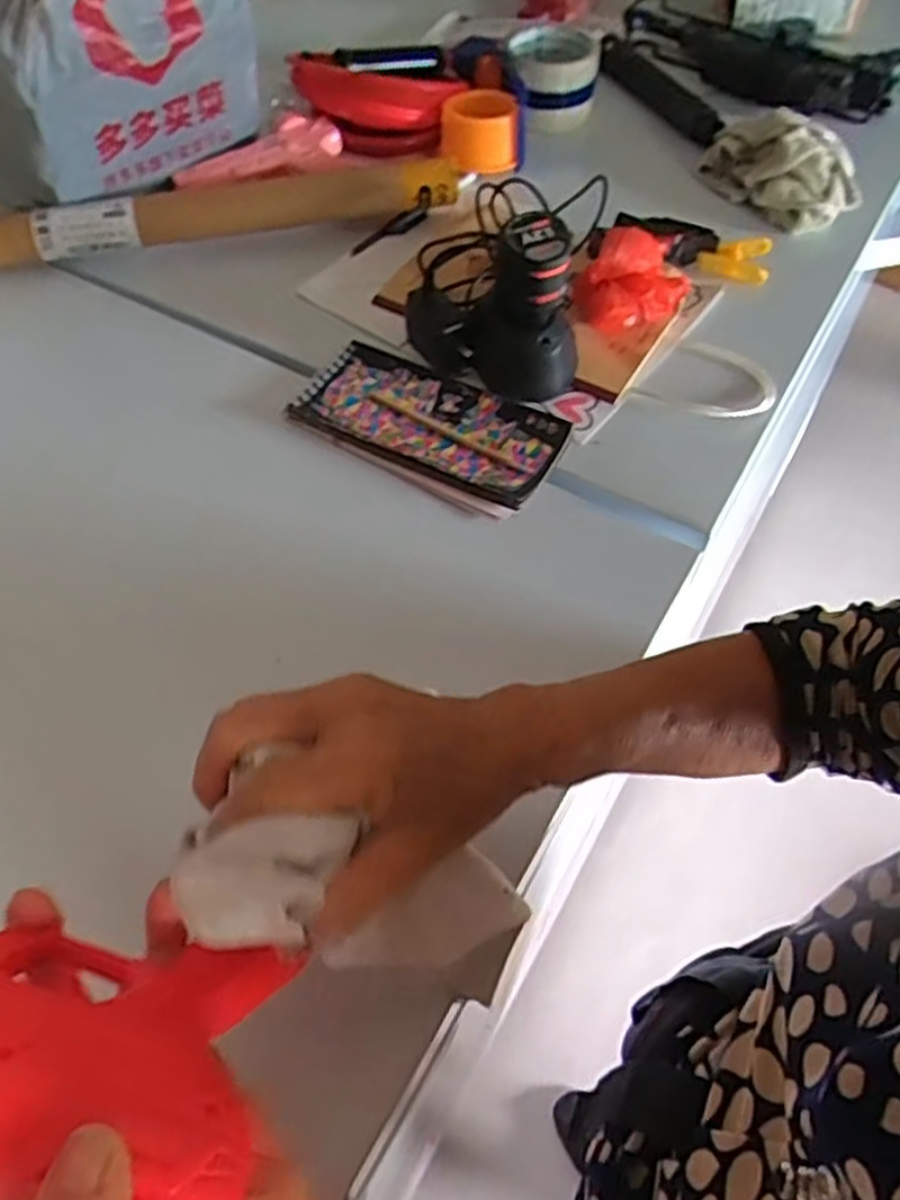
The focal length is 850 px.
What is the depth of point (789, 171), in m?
0.705
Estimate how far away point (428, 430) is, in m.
0.569
